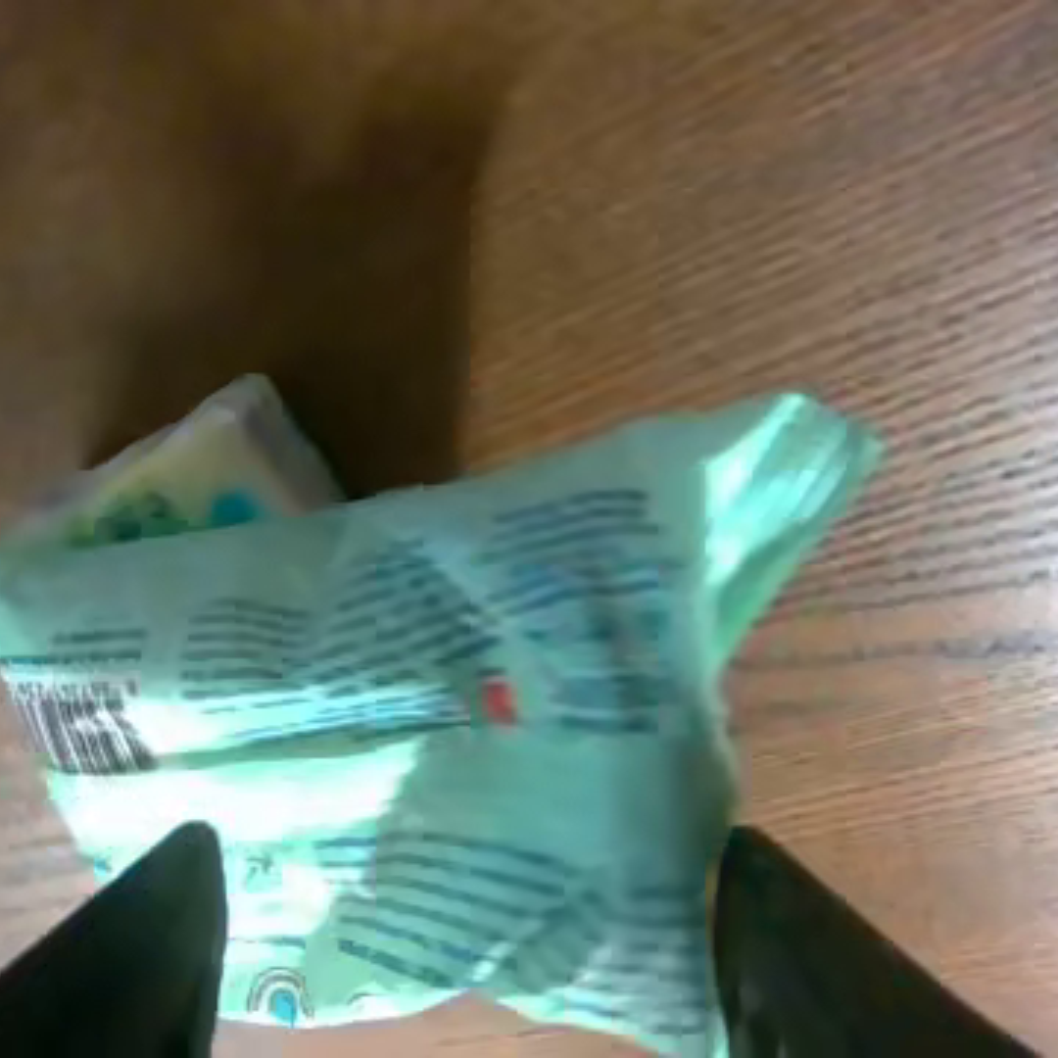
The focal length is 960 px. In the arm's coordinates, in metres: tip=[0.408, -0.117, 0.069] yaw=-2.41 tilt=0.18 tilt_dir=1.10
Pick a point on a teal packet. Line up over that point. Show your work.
Teal packet: at (415, 706)
Going straight down, the gripper lands at: (462, 861)
Gap right in the picture: about -0.007 m
Gap up in the picture: about 0.010 m
Picture right, in the arm's axes = (cos(yaw), sin(yaw)) = (cos(-2.41), sin(-2.41)) = (-0.744, -0.668)
Picture up, in the arm's axes = (-sin(yaw), cos(yaw)) = (0.668, -0.744)
Move = gap right * picture right + gap up * picture up = -0.007 * (-0.744, -0.668) + 0.010 * (0.668, -0.744) = (0.012, -0.003) m
Target = tip + move = (0.408, -0.117) + (0.012, -0.003) = (0.420, -0.120) m
Length of the move = sqrt(0.012^2 + (-0.003)^2) = 0.012 m
Lined up to begin with (within 0.02 m)? 0.012 < 0.02, so yes
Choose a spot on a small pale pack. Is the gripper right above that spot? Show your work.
Small pale pack: at (192, 471)
Going straight down, the gripper lands at: (462, 861)
Gap right in the picture: about -0.046 m
Gap up in the picture: about 0.019 m
Picture right, in the arm's axes = (cos(yaw), sin(yaw)) = (cos(-2.41), sin(-2.41)) = (-0.744, -0.668)
Picture up, in the arm's axes = (-sin(yaw), cos(yaw)) = (0.668, -0.744)
Move = gap right * picture right + gap up * picture up = -0.046 * (-0.744, -0.668) + 0.019 * (0.668, -0.744) = (0.047, 0.017) m
Target = tip + move = (0.408, -0.117) + (0.047, 0.017) = (0.455, -0.100) m
Length of the move = sqrt(0.047^2 + 0.017^2) = 0.050 m
Lined up (within 0.02 m)? 0.050 >= 0.02, so no
